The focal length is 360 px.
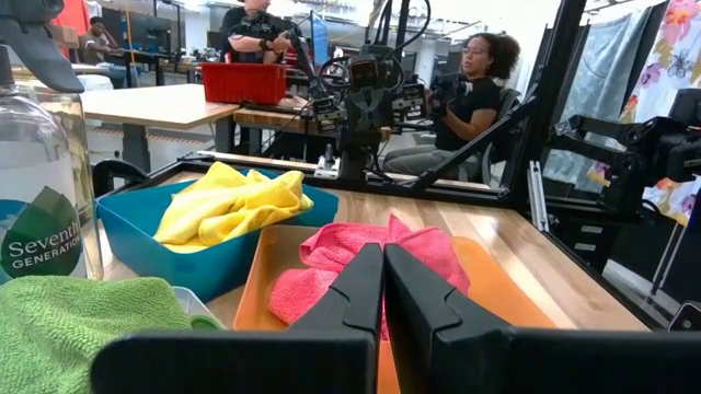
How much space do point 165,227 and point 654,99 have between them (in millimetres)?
3004

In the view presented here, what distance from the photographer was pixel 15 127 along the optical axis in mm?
193

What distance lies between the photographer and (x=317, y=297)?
1.109 ft

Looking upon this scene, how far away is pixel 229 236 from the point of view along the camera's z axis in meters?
0.380

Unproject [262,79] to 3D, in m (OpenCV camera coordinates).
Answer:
(-0.534, -0.711, 2.078)

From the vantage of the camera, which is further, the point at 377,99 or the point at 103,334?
the point at 377,99

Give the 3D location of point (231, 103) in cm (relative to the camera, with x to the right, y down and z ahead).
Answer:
(-72.0, -57.3, 209.3)

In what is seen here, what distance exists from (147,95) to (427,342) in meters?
2.318

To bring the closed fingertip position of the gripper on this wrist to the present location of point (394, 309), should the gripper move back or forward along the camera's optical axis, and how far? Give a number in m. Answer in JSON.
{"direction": "back", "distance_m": 0.022}

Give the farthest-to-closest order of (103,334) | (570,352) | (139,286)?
(139,286), (103,334), (570,352)

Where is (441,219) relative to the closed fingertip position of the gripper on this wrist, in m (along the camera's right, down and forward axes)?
(0.159, 0.018, 0.568)

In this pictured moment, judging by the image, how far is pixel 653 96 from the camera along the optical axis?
7.656 feet

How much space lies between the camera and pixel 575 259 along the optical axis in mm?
571

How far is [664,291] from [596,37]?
224.7cm

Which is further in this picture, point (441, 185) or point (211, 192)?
point (441, 185)

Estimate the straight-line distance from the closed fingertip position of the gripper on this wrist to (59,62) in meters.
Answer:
0.207

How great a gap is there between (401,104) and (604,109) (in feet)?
9.999

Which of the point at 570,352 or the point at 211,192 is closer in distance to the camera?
the point at 570,352

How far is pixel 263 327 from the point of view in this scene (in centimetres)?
34.0

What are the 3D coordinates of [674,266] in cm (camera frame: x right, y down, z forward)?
(205.1, 42.4, 224.1)

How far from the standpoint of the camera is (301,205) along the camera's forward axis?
1.513 ft

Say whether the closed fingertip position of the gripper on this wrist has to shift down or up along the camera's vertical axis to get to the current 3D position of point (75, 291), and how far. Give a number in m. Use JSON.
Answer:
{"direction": "down", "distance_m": 0.029}

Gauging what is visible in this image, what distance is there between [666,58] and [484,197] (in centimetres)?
244.3

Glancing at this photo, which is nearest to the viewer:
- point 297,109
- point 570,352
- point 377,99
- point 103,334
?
point 570,352

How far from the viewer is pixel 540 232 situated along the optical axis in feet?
2.200

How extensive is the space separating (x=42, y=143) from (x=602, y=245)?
3.212ft

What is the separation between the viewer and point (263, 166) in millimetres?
833
